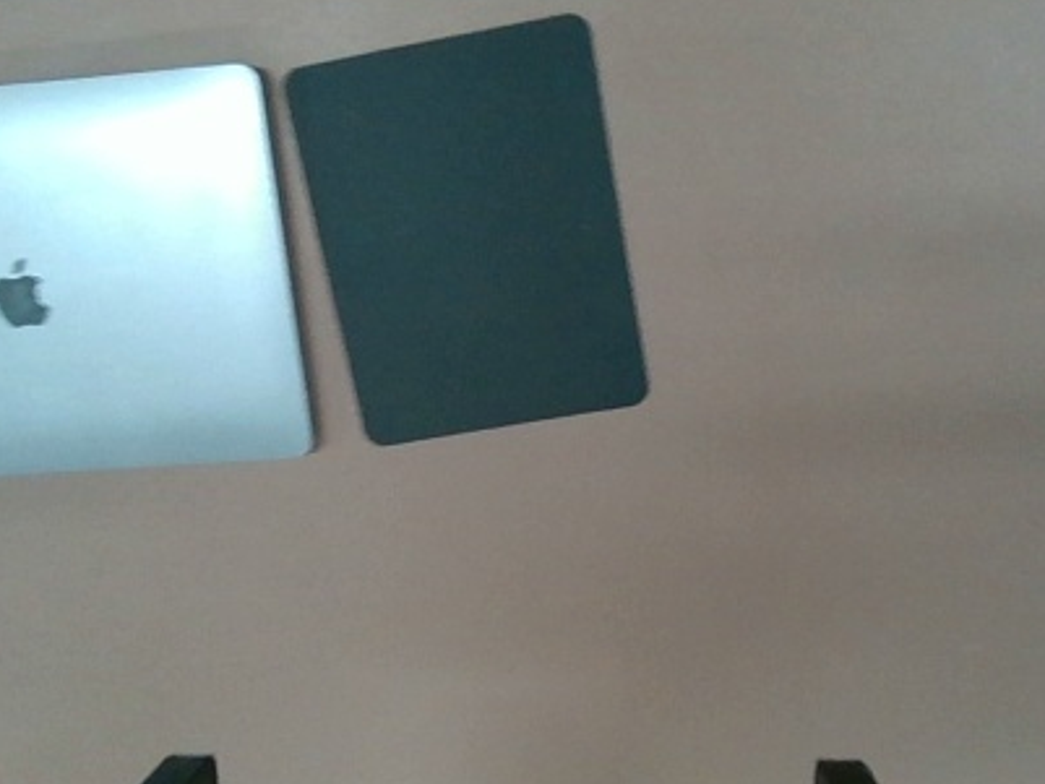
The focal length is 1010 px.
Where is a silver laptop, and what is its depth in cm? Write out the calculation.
Position in the image: (11, 277)
Edge pixels: (2, 87), (36, 471)
Size in pixels = √((36 − 2)² + (471 − 87)²) = 386 px
True size ≈ 21.0 cm
Distance = focal length × true size / size in pixels = 1010 × 21.0 / 386 = 54.9 cm
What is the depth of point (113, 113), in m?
0.52
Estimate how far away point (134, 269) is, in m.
0.54
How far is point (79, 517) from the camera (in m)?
0.59
